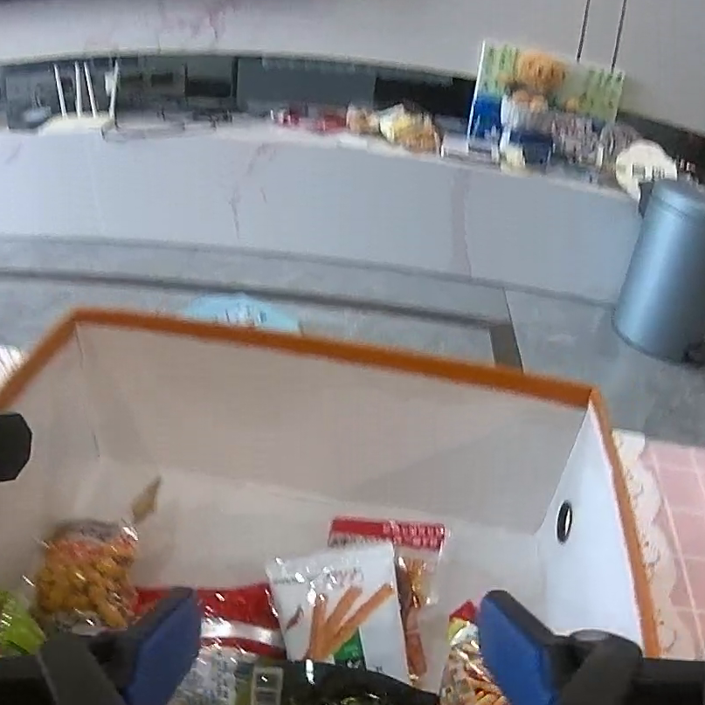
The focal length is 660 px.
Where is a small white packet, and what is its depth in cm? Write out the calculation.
Position in the image: (334, 600)
Endpoints: (282, 627), (399, 612)
Size in the image = sqrt((399 - 282)^2 + (627 - 612)^2) = 118 px
Real size ≈ 5.6 cm
Depth = focal length * real size / size in the image = 660 * 5.6 / 118 = 31.3 cm
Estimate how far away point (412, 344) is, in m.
1.36
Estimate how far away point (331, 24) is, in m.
1.44
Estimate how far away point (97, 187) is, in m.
1.53
